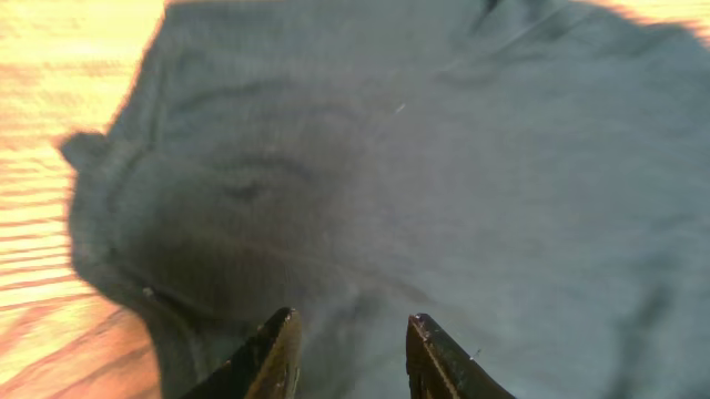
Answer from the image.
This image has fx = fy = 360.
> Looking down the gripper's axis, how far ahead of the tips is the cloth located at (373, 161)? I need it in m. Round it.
0.08 meters.
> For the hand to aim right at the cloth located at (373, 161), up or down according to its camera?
Up.
